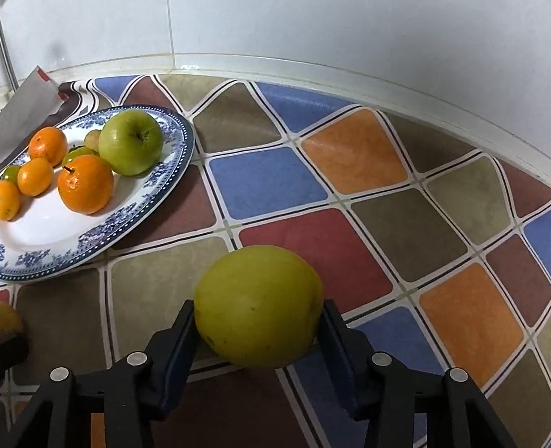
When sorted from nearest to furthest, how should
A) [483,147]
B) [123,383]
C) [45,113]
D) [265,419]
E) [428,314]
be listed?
1. [123,383]
2. [265,419]
3. [428,314]
4. [483,147]
5. [45,113]

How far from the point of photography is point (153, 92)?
24.3 cm

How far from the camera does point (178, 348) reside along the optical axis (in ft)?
0.266

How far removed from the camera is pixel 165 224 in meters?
0.161

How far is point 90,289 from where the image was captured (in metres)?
0.126

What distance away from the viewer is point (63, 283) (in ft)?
0.411

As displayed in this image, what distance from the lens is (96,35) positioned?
0.768 feet

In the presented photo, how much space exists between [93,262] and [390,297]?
171mm

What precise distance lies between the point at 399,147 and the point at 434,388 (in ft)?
0.591

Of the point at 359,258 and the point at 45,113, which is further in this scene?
the point at 45,113

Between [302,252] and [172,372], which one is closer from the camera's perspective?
[172,372]

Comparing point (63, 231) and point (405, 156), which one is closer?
point (63, 231)

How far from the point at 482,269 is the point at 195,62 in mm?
312

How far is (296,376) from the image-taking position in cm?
10.8

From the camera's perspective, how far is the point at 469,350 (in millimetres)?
113

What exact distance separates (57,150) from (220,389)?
240 millimetres

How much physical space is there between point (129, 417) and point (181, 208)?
13.7 cm

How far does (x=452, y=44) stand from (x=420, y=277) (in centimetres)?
18.5

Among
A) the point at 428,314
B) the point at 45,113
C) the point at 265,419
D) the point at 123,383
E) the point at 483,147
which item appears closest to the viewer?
the point at 123,383

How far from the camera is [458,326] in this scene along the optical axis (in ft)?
0.406

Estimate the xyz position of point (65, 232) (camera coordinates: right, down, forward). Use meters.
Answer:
(-0.140, 0.005, 0.146)

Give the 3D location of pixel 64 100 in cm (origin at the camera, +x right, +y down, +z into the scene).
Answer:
(-30.5, -18.6, 28.8)

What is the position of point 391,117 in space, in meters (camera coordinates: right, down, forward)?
(0.091, -0.083, 0.192)
